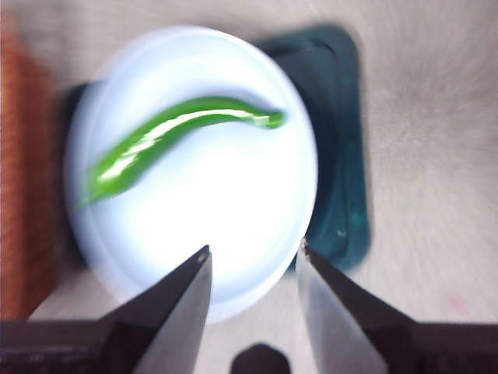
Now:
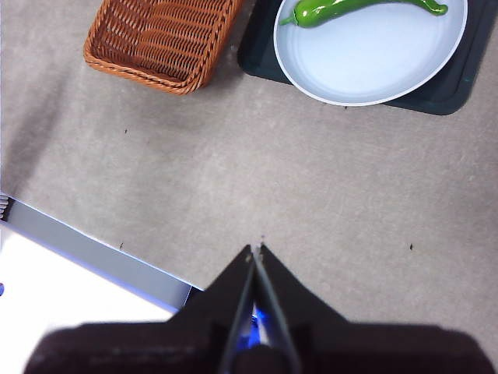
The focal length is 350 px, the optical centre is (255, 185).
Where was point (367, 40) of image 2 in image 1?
[201, 187]
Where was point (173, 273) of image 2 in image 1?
out of view
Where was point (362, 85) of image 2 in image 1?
[219, 261]
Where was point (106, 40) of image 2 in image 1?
out of view
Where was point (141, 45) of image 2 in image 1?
out of view
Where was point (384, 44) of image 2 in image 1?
[224, 188]
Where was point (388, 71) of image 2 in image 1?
[244, 230]
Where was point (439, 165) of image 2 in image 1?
hidden
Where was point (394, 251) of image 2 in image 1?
out of view
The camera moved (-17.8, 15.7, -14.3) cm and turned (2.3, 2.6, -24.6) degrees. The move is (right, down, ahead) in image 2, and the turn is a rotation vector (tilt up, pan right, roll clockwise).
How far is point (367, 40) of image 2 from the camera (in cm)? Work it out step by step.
Match in image 1: (201, 187)
Lens distortion: small
With the camera's turn undone = (201, 187) rotated by (-2.3, -2.6, 24.6) degrees = (186, 174)
Parallax in x = 186 - 367 = -181 px
Pixels from centre = 186 - 255 = -69 px
Depth = (focal length × move right - pixels from centre × move ahead) / parallax = (350 × (-17.8) - (-69) × (-14.3)) / (-181) = (-6230 - 986.7) / (-181) = -7216.7 / (-181) = 39.9 cm
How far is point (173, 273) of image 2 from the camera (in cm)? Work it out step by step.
Match in image 1: out of view, so can't triangulate
Depth ≈ 43.2 cm
